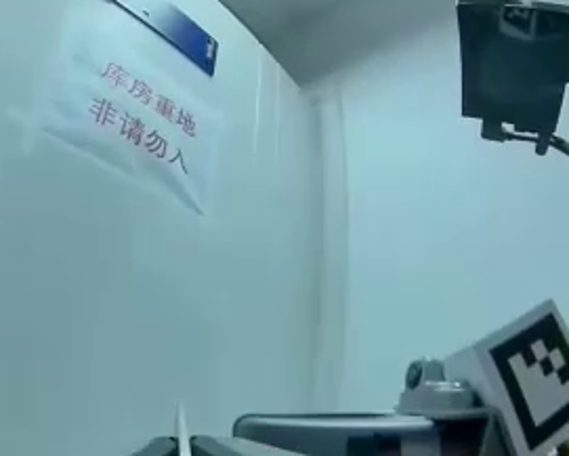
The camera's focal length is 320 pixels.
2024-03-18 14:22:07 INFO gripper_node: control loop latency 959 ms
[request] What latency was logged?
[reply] 959 ms
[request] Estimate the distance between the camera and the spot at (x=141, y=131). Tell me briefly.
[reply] 44.1 cm or so.
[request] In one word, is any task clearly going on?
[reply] Unclear
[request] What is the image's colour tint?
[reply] Cool, bluish-green
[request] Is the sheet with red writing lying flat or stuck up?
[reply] It is stuck up on the pale upright surface.
